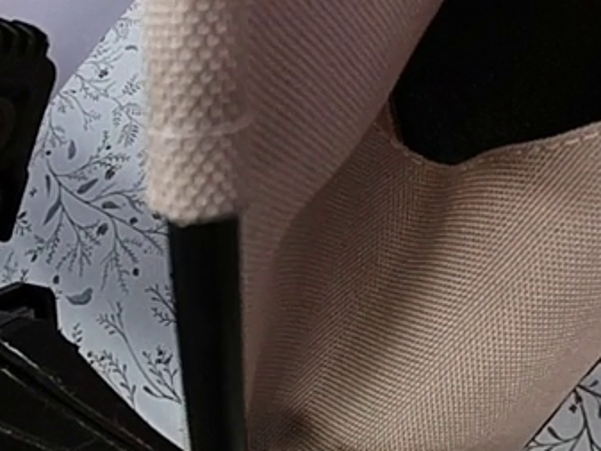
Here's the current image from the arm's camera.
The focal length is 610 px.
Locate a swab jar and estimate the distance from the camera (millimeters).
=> not in view
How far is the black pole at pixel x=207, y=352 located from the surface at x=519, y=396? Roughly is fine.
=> approximately 64 millimeters
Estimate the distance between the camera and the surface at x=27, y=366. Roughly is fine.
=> approximately 129 millimeters
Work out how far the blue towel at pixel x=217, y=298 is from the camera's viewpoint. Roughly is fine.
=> blue towel not visible
